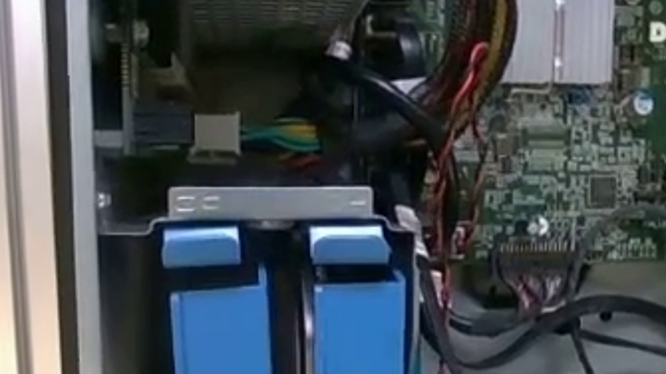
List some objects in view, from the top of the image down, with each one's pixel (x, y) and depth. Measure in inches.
- black cable: [378, 88], 9.2 in
- black cable: [488, 323], 12.5 in

